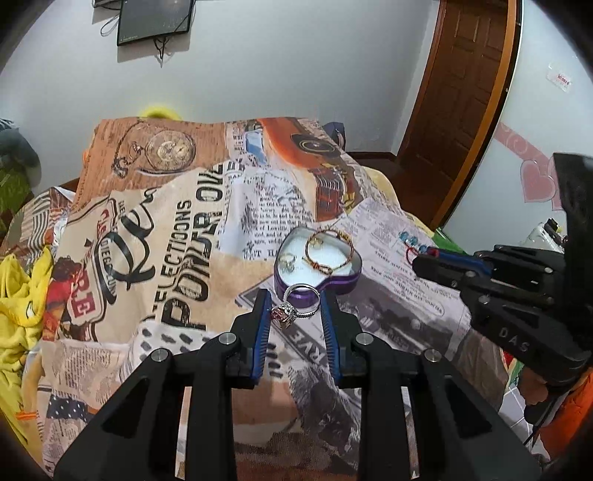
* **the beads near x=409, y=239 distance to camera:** 341 mm
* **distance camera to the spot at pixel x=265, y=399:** 136 mm
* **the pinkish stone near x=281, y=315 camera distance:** 150 mm
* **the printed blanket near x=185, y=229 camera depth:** 285 mm
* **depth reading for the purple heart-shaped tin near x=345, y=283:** 243 mm
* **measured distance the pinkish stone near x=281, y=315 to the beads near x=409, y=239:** 277 mm
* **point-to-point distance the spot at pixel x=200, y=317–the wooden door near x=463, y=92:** 2117 mm
